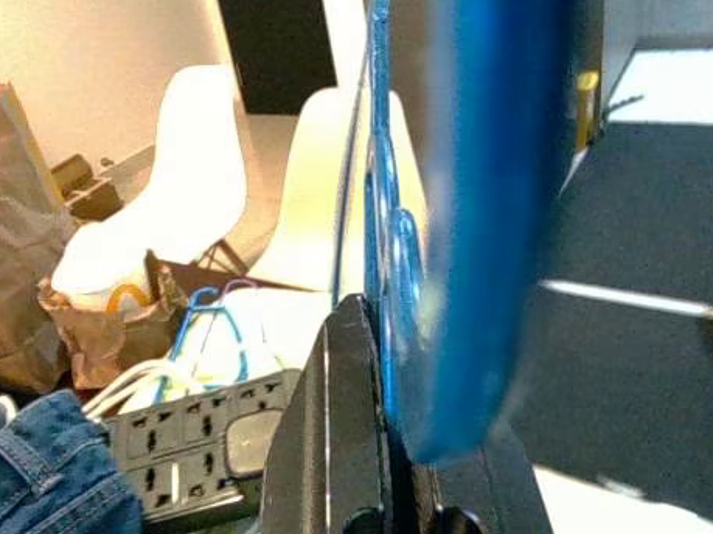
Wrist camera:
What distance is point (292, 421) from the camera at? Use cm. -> 8 centimetres.
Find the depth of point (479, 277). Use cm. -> 5 centimetres.
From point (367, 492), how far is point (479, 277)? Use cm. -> 3 centimetres.
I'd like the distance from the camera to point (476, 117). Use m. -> 0.05 metres.
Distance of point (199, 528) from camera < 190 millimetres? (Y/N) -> N.
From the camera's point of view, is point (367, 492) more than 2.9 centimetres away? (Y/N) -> Y.
